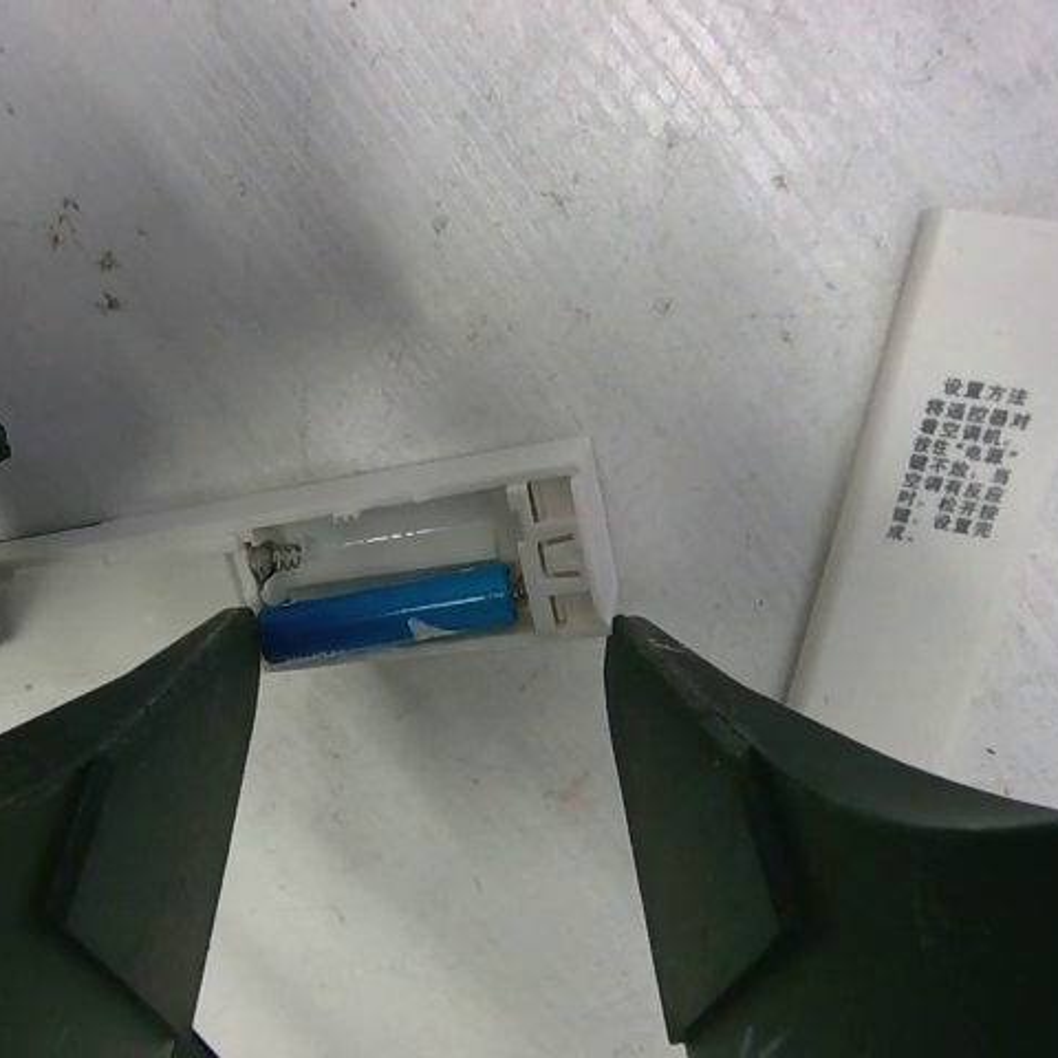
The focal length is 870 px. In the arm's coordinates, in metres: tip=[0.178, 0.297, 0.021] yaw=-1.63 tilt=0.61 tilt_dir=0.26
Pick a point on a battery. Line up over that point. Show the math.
Battery: pixel (468, 600)
Spot straight below the gripper: (430, 635)
Error right in the picture ≈ 0.007 m
Error up in the picture ≈ 0.009 m
Picture right, in the arm's axes = (cos(yaw), sin(yaw)) = (cos(-1.63), sin(-1.63)) = (-0.059, -0.998)
Picture up, in the arm's axes = (-sin(yaw), cos(yaw)) = (0.998, -0.059)
Move = error right × picture right + error up × picture up = 0.007 × (-0.059, -0.998) + 0.009 × (0.998, -0.059) = (0.009, -0.008) m
Goal = tip + move = (0.178, 0.297) + (0.009, -0.008) = (0.187, 0.289) m
Distance to move = √(0.009² + (-0.008)²) = 0.012 m
Lined up to begin with (within 0.02 m)? 0.012 < 0.02, so yes
